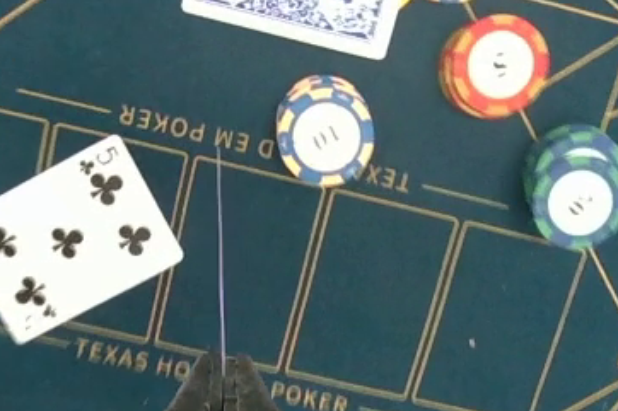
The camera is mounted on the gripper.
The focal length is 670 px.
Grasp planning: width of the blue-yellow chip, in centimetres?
4.1
